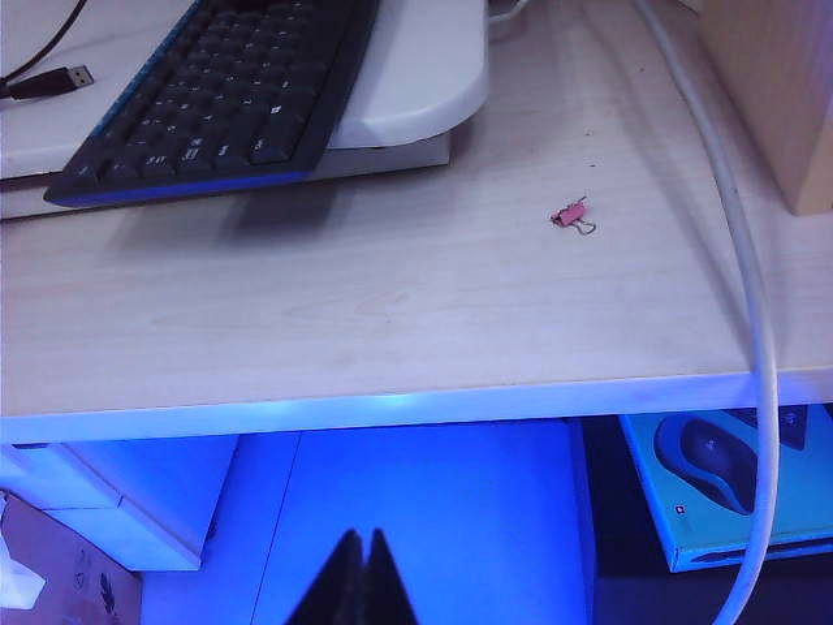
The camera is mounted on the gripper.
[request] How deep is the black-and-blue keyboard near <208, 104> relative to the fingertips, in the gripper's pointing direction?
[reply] Approx. 25.7 cm
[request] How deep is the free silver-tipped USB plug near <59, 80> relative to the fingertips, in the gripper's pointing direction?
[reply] Approx. 37.0 cm
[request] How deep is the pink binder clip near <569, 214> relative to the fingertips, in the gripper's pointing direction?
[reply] Approx. 23.5 cm
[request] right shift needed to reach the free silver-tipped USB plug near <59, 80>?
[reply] No
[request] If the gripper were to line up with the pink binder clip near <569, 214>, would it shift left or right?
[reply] Right
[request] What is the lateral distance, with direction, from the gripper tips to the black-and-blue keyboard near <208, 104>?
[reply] Left 10.9 cm
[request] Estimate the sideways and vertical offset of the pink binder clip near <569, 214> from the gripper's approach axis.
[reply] Right 8.1 cm and down 3.9 cm
